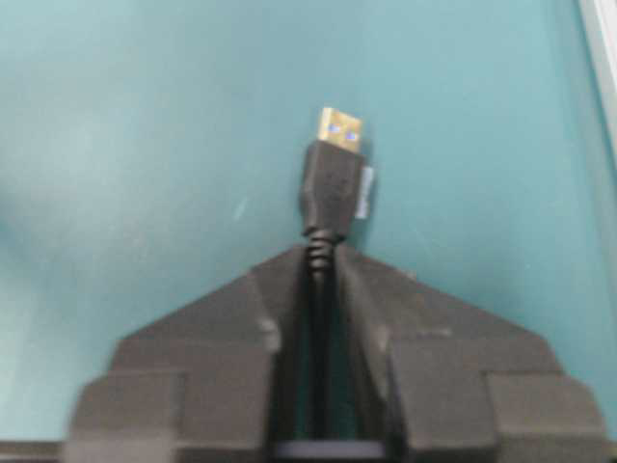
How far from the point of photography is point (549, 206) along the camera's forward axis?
6.99 inches

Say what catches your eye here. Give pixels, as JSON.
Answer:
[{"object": "wire", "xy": [331, 192]}]

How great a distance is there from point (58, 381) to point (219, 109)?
0.279 feet

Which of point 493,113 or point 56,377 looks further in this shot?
point 493,113

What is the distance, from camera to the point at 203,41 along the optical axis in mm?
191

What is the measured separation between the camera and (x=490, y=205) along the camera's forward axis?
17.5 cm

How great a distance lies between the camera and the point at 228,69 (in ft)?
0.614

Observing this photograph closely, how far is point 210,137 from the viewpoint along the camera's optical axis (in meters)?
0.176

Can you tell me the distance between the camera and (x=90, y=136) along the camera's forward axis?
174mm

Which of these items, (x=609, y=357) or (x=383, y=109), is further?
(x=383, y=109)

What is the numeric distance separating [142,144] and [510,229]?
0.105m

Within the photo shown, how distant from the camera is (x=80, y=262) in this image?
158 mm

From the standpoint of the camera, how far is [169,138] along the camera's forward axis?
0.575ft

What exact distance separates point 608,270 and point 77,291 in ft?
0.458

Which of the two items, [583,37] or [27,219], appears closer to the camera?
[27,219]

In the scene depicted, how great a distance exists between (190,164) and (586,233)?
0.366 feet

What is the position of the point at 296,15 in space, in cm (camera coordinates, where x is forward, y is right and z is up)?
(19.9, -0.3, 7.1)

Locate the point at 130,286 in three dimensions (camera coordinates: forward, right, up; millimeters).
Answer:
(156, -43, -12)
